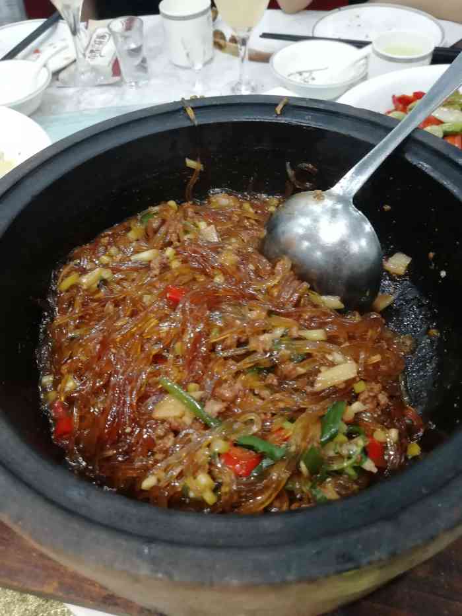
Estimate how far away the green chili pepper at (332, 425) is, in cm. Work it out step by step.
Edge pixels: (336, 402), (329, 441)
Actual size ≈ 1.9 cm
Size in the image = √((336 − 329)² + (441 − 402)²) = 40 px
Focal length ≈ 480 px
Distance from the camera = focal length × actual size ÷ size in the image = 480 × 1.9 ÷ 40 = 22.8 cm
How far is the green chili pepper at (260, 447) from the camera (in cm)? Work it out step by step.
Edge pixels: (238, 438), (283, 456)
Actual size ≈ 2.2 cm
Size in the image = √((283 − 238)² + (456 − 438)²) = 48 px
Distance from the camera = focal length × actual size ÷ size in the image = 480 × 2.2 ÷ 48 = 22.0 cm
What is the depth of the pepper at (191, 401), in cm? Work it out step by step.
Edge pixels: (161, 378), (217, 426)
Actual size ≈ 3.5 cm
Size in the image = √((217 − 161)² + (426 − 378)²) = 74 px
Distance from the camera = focal length × actual size ÷ size in the image = 480 × 3.5 ÷ 74 = 22.7 cm
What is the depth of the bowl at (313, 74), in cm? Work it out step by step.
Edge pixels: (270, 62), (366, 75)
Actual size ≈ 12.1 cm
Size in the image = √((366 − 270)² + (75 − 62)²) = 97 px
Distance from the camera = focal length × actual size ÷ size in the image = 480 × 12.1 ÷ 97 = 59.9 cm
